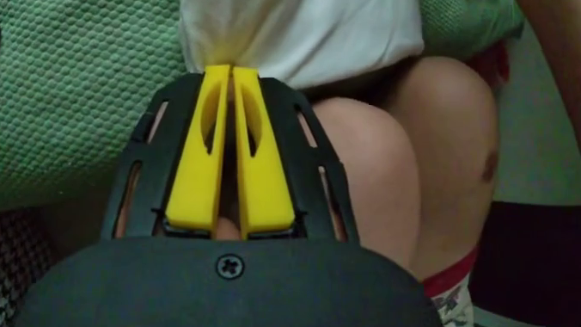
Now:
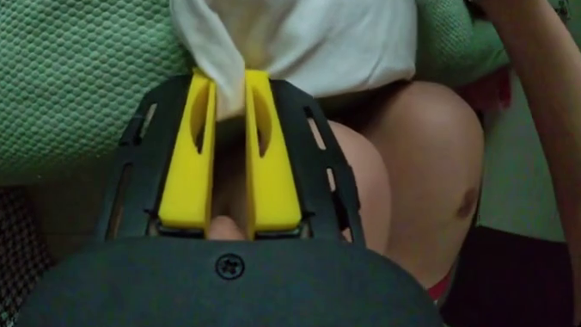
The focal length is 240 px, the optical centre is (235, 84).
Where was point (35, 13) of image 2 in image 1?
[48, 20]
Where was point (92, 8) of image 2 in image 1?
[108, 10]
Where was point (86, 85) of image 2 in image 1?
[108, 89]
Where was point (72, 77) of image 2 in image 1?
[93, 83]
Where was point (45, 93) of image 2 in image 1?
[64, 102]
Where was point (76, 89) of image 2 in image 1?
[97, 94]
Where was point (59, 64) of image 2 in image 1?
[78, 70]
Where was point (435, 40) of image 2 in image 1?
[435, 17]
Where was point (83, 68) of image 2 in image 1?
[104, 72]
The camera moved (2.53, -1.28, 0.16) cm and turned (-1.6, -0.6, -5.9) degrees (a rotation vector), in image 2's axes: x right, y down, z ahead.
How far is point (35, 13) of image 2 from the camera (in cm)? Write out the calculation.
Same point in image 1: (48, 20)
Lens distortion: too large to triangulate
Depth by eye ≈ 17.1 cm
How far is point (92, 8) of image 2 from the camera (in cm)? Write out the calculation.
Same point in image 1: (108, 10)
Lens distortion: too large to triangulate
Depth by eye ≈ 18.7 cm
